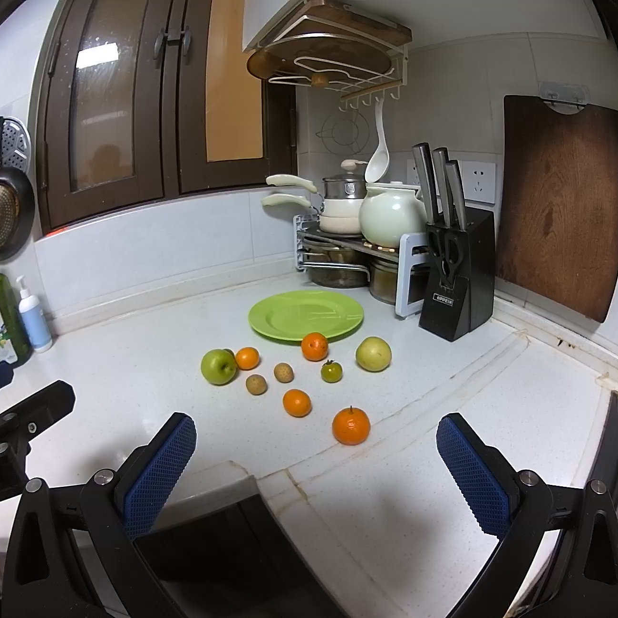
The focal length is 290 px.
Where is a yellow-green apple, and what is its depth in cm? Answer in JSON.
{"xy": [373, 354], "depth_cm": 40.1}
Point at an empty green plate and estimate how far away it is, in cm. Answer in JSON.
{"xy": [306, 315], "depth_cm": 58.8}
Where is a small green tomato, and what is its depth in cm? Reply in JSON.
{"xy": [332, 372], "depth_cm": 39.3}
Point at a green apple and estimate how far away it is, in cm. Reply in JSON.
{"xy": [218, 366], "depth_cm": 38.1}
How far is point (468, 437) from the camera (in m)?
0.088
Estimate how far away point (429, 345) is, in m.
0.482
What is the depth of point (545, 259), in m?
0.415
